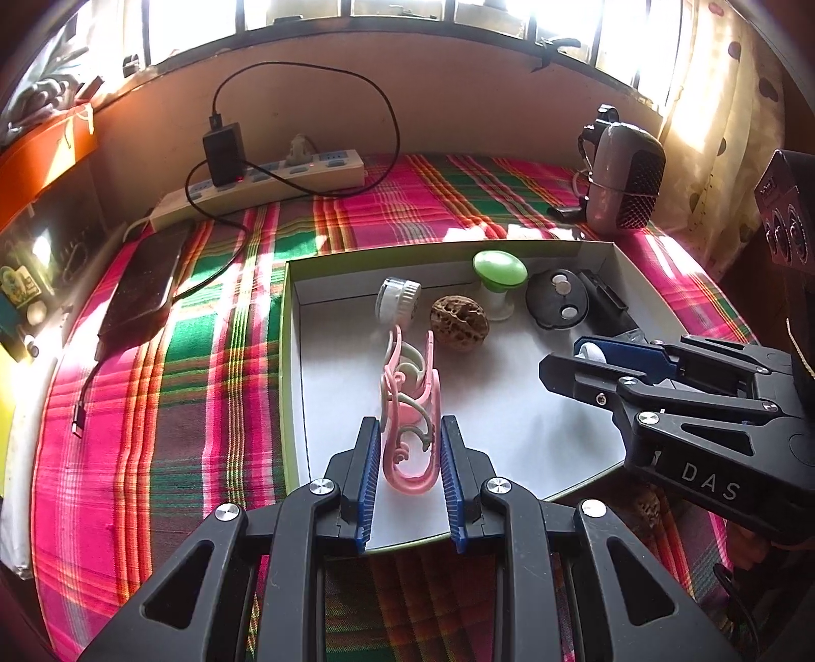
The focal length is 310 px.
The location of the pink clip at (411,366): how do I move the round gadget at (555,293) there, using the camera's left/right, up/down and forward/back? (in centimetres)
left 9.1, then down 4.2, then back 4.2
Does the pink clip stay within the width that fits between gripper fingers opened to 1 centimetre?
No.
